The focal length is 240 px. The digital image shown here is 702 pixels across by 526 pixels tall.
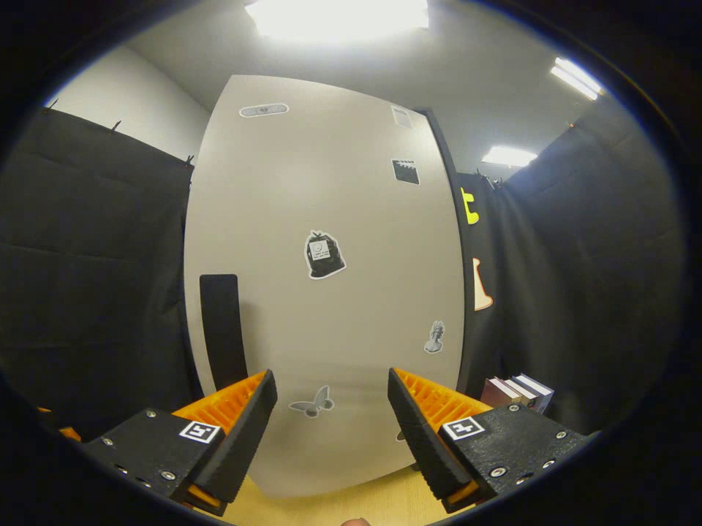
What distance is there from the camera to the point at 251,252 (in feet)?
0.622

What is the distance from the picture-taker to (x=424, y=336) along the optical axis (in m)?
0.247

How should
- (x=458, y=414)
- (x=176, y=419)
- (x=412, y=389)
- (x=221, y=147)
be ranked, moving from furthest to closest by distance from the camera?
(x=221, y=147) → (x=412, y=389) → (x=458, y=414) → (x=176, y=419)

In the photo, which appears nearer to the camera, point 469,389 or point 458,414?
point 458,414

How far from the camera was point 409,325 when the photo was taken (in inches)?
9.50

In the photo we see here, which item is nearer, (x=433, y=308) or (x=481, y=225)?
(x=433, y=308)

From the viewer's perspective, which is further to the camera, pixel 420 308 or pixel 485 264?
pixel 485 264

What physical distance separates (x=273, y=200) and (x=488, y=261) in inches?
44.40

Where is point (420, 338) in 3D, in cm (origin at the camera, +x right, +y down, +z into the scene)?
(8.0, 9.5, 24.5)

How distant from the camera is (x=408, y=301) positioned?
0.243 m

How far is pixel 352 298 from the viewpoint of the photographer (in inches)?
8.74

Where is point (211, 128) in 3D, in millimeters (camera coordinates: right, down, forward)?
(-144, -166, 181)

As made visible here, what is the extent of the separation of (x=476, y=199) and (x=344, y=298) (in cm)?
129.9

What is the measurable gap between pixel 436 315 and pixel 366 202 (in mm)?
163

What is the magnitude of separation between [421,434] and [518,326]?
1.075 m

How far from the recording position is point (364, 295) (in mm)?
227

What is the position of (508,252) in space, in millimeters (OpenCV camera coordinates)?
(789, -64, 986)

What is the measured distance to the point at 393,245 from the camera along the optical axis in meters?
0.243

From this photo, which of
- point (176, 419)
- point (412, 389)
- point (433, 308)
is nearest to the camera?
point (176, 419)

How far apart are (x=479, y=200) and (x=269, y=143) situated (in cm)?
131.4

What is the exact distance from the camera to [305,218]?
21.2 centimetres

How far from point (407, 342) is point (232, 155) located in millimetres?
288

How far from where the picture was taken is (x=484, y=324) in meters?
0.931
